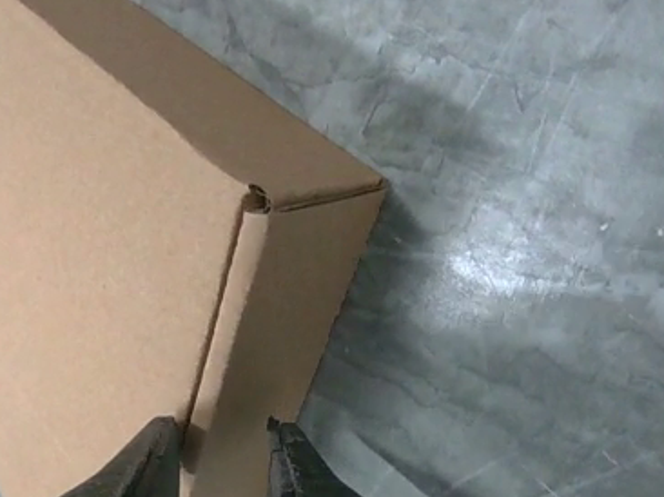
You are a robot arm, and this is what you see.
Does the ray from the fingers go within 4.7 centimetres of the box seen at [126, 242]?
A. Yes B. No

A.

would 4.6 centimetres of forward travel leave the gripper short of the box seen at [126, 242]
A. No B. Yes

A.

